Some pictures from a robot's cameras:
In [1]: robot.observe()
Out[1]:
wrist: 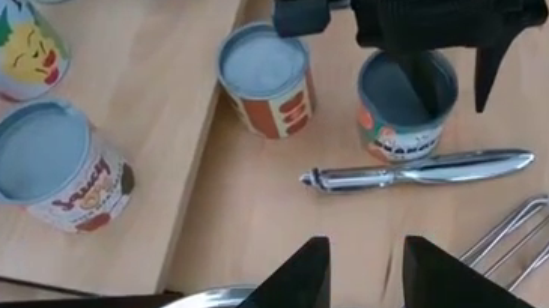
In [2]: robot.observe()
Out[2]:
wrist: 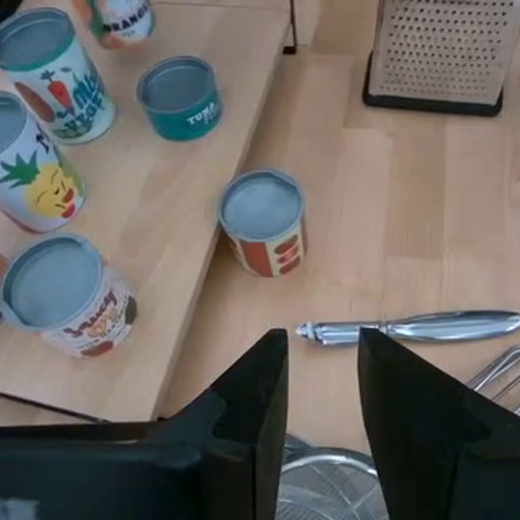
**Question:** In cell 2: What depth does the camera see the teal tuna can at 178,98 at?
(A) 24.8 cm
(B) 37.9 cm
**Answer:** B

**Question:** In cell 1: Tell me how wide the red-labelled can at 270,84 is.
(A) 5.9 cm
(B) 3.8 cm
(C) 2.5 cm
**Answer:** A

